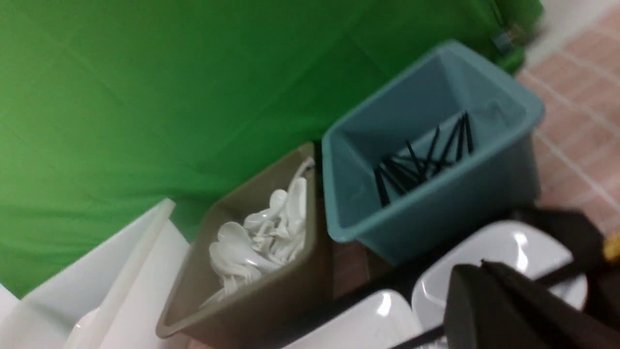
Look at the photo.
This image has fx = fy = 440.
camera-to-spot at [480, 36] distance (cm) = 59.5
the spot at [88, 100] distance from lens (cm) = 64.0
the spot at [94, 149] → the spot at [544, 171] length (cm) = 62.5
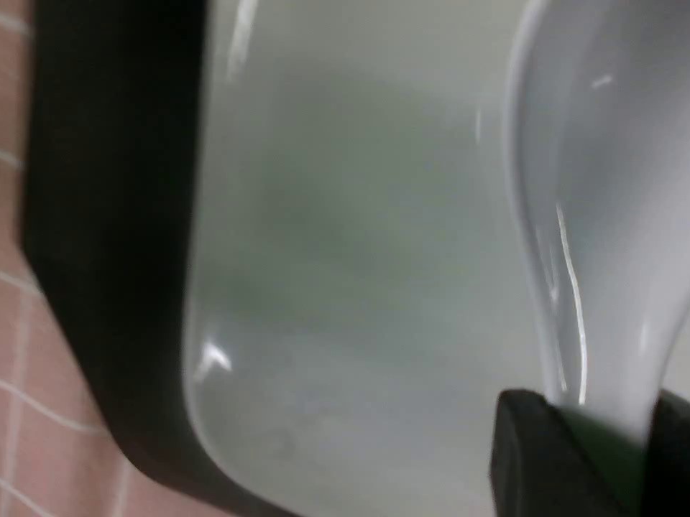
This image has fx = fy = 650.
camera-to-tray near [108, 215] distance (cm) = 20.6
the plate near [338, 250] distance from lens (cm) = 19.5
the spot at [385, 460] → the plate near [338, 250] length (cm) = 7.0
